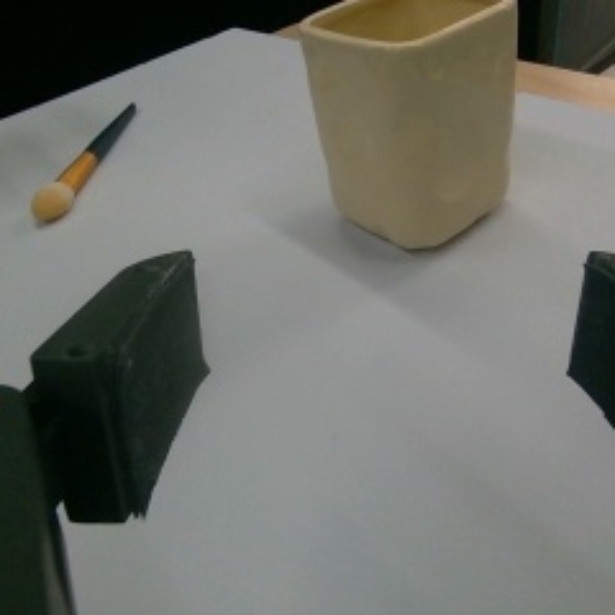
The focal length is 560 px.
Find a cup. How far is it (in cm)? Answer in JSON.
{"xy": [408, 57], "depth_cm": 22.2}
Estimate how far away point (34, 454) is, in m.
0.06
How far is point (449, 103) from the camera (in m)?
0.24
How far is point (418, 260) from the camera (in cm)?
29.6
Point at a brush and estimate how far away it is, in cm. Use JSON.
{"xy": [55, 198], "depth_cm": 37.6}
